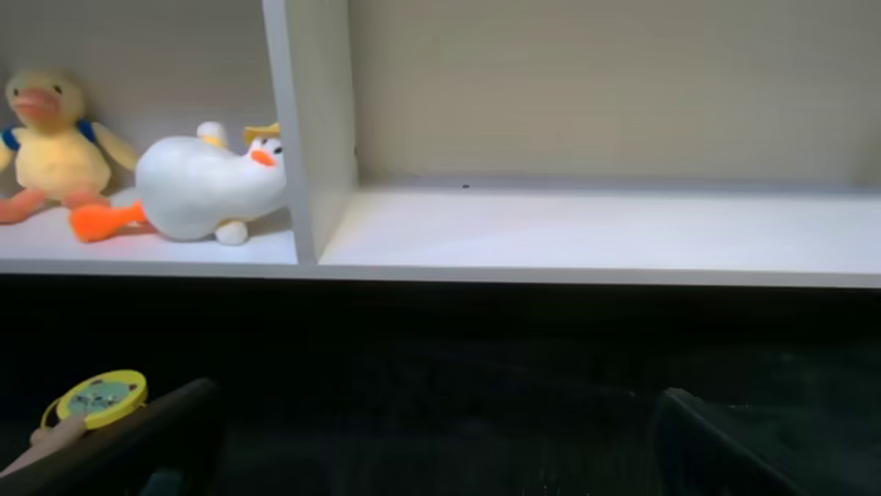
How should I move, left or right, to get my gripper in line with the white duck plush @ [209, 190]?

left

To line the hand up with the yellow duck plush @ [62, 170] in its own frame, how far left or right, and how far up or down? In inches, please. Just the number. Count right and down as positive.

-12.1, 1.5

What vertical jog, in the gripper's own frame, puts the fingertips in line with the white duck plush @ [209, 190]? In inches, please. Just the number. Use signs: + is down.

1.3

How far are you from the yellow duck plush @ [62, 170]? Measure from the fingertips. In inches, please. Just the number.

16.1

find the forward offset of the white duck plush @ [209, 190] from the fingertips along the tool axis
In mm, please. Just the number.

208

